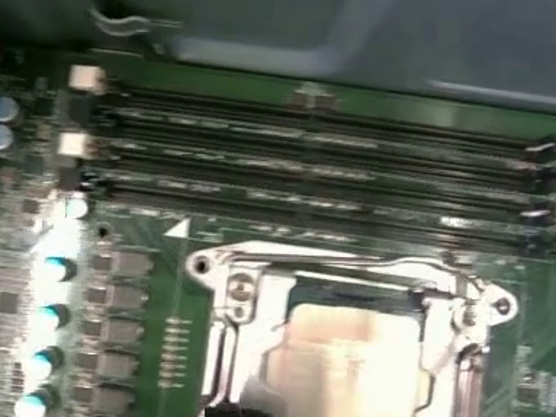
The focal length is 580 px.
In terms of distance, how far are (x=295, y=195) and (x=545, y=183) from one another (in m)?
0.077

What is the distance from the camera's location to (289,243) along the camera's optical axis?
183 millimetres

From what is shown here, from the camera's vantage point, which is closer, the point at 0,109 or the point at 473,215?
the point at 0,109

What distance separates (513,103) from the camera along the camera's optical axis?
0.194 metres

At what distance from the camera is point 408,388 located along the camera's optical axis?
17.6cm

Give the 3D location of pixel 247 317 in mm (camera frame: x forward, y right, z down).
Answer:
(175, -10, 33)

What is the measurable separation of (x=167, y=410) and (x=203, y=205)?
6.5 centimetres

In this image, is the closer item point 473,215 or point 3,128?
point 3,128

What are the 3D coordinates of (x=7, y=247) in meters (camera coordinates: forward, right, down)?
(0.173, -0.086, 0.012)

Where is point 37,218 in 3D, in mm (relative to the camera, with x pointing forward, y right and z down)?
(175, -77, 3)

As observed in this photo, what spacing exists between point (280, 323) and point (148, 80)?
8.7cm

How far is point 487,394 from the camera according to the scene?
18.7 centimetres

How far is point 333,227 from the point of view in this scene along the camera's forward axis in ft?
0.606

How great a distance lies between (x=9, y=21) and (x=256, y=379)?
5.13 inches

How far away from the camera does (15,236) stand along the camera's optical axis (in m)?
0.174

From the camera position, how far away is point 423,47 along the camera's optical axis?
162 mm

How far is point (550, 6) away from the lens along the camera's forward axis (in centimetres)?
13.4

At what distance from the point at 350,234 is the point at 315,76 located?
0.052m

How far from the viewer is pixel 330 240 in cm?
18.4

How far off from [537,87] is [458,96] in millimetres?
22
